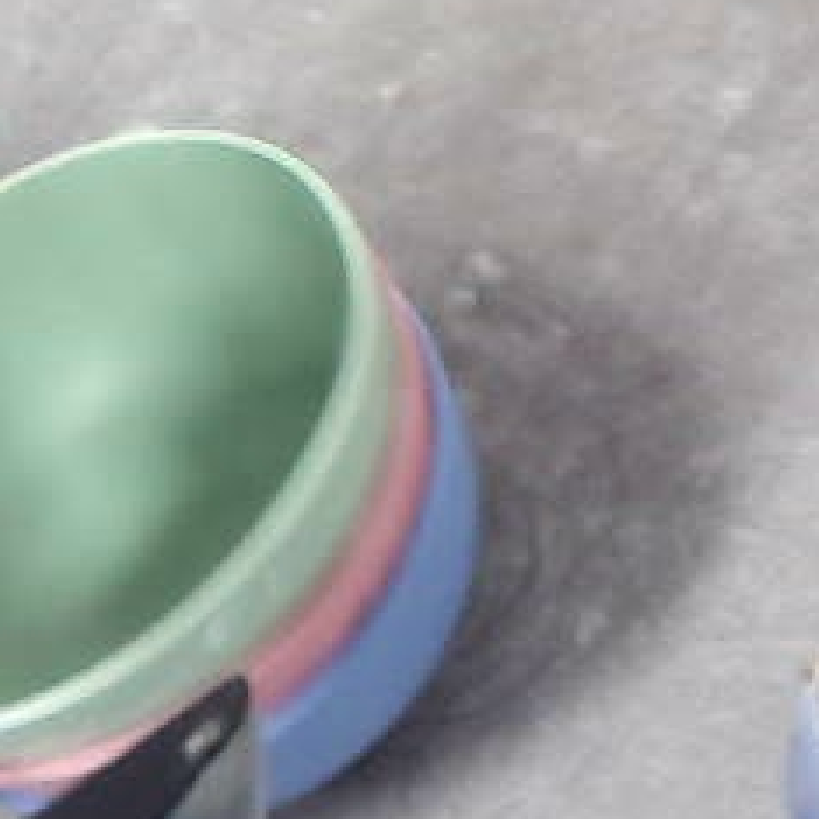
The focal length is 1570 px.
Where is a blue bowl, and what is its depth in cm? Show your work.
Pixel: (355, 698)
Edges: (314, 789), (461, 411)
Size in pixels = sqrt((461 - 314)^2 + (789 - 411)^2) = 406 px
Real size ≈ 8.7 cm
Depth = focal length * real size / size in pixels = 1570 * 8.7 / 406 = 33.6 cm
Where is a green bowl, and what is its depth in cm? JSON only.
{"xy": [75, 449], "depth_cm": 39.7}
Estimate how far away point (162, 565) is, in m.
0.400
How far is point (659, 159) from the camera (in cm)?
45.6
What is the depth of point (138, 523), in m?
0.402
